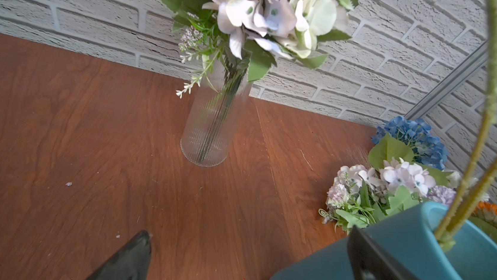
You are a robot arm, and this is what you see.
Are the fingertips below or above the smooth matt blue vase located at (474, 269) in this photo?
above
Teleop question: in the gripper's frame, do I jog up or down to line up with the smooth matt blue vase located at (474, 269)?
down
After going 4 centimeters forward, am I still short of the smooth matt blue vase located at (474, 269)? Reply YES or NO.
NO
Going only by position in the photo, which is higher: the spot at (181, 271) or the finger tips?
the finger tips
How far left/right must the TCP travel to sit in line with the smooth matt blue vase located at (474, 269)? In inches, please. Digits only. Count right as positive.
+6
